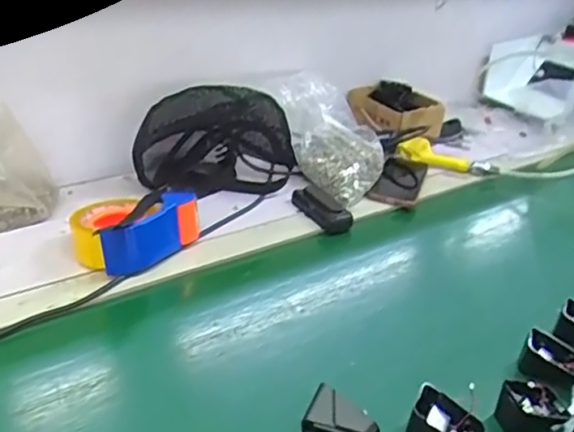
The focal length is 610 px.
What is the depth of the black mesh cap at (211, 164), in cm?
95.0
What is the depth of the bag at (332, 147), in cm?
100.4
